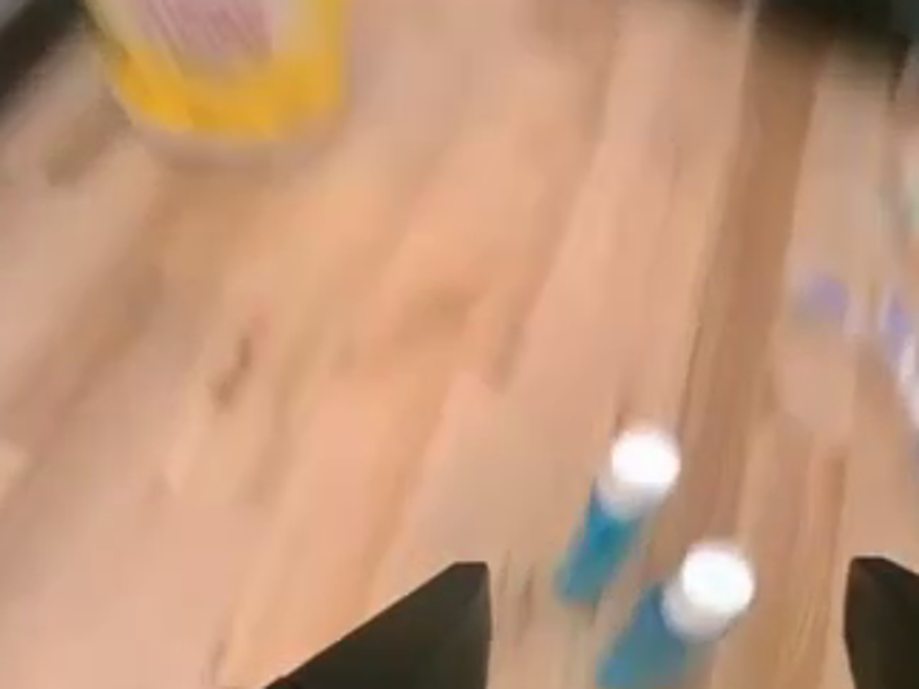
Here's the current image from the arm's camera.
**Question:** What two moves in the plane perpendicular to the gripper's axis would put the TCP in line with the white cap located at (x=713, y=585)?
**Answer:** 2.3 centimeters to the right; 7.7 centimeters down.

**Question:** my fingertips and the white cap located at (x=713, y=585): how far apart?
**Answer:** About 16.1 centimeters.

